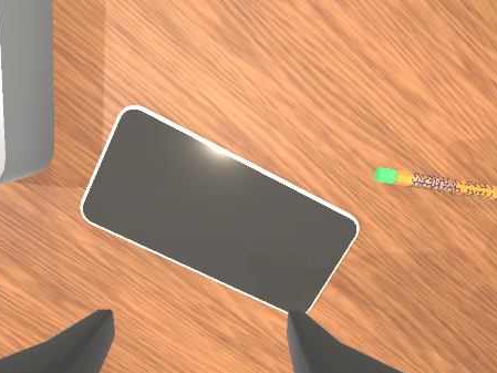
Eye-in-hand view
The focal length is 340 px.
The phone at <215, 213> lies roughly 9.1 centimetres from the fingertips.
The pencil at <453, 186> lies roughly 17.3 centimetres from the fingertips.
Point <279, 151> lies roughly 11.8 centimetres from the fingertips.
